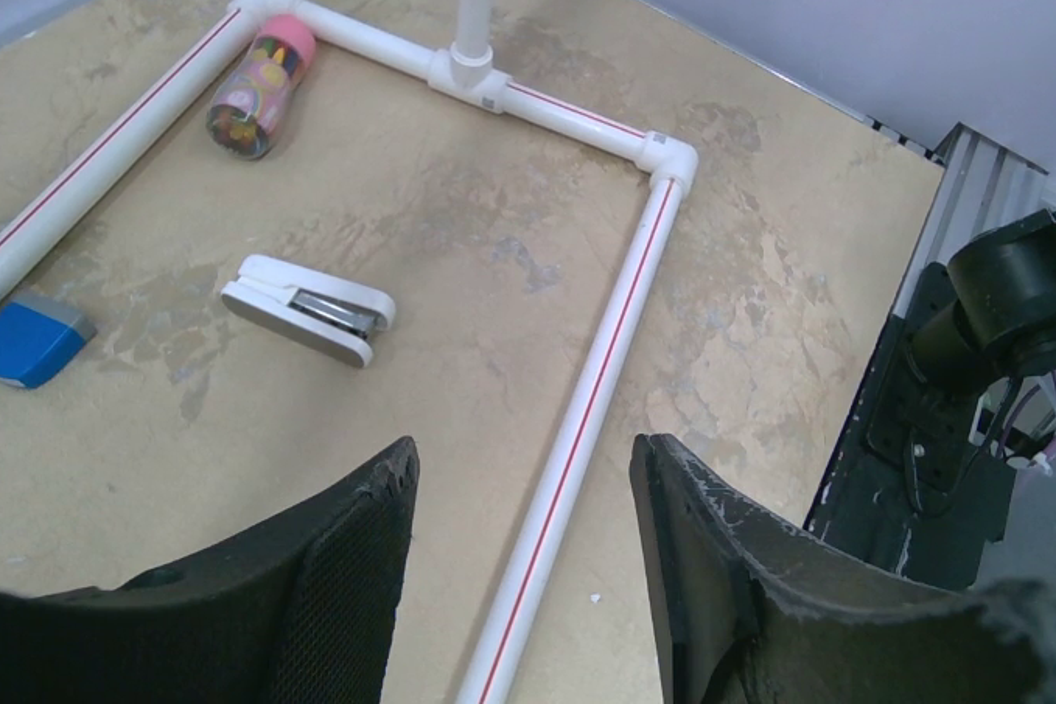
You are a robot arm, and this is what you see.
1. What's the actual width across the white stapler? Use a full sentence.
A grasp on the white stapler requires a jaw opening of about 4.7cm.
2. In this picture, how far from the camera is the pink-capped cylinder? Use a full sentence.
The camera sees the pink-capped cylinder at a depth of 47.2cm.
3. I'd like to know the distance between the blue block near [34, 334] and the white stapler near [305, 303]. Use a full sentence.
As the crow flies, the blue block near [34, 334] to the white stapler near [305, 303] is 15.2cm.
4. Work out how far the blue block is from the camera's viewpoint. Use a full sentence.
The distance from the camera to the blue block comes out to 39.0cm.
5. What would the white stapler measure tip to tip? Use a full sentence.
A ruler laid along the white stapler would read about 9.3cm.
